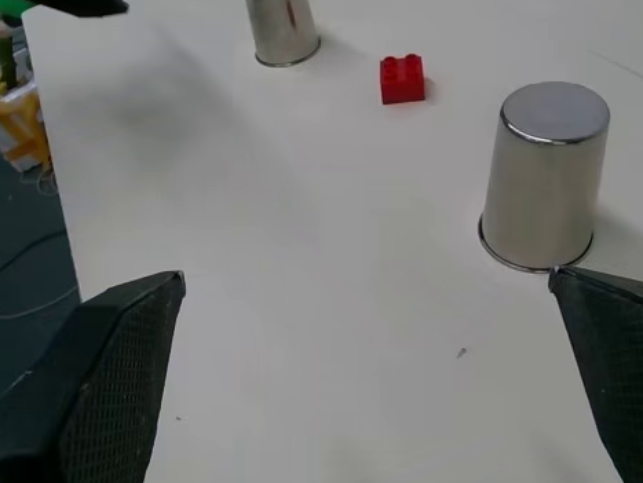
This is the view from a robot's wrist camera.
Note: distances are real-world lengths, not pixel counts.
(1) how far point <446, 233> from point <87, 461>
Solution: roughly 258 millimetres
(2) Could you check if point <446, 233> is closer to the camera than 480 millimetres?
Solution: yes
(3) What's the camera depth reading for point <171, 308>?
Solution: Looks like 98 millimetres.
